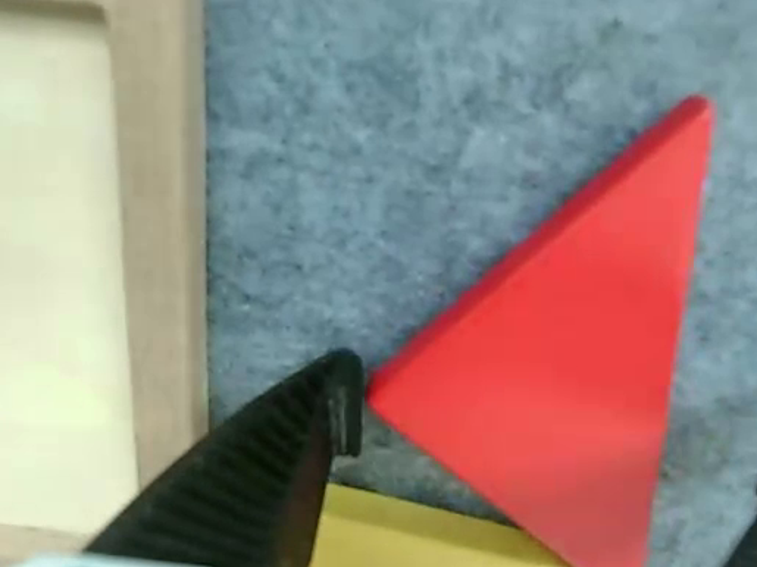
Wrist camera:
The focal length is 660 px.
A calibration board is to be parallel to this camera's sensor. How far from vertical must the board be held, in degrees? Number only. 62
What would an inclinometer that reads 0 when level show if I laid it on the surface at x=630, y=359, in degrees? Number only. 3
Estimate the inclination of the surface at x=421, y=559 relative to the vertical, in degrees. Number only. 89
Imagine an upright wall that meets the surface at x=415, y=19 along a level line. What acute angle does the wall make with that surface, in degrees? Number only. 90
